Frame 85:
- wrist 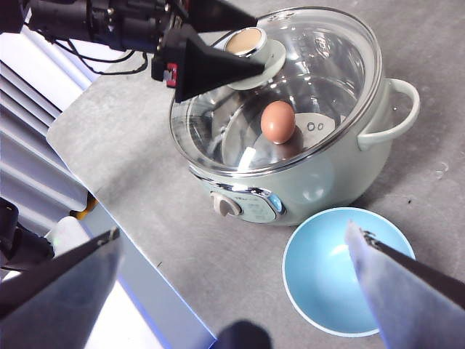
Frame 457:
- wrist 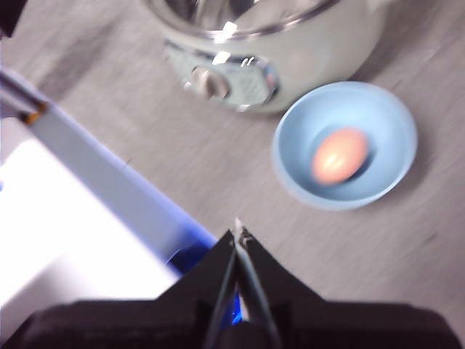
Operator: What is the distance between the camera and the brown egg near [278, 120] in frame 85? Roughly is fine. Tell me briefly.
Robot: Looks like 38 cm.
